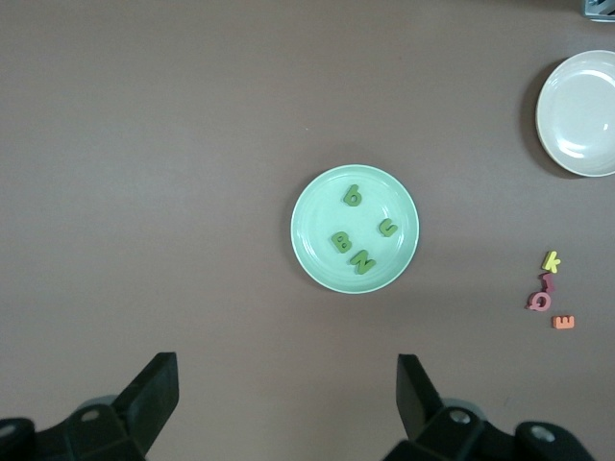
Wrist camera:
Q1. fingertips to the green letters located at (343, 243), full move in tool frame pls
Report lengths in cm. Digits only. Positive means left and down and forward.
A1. -6.2, -1.1, 43.0

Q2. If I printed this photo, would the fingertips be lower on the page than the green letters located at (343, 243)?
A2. yes

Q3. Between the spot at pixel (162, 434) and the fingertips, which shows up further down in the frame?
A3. the spot at pixel (162, 434)

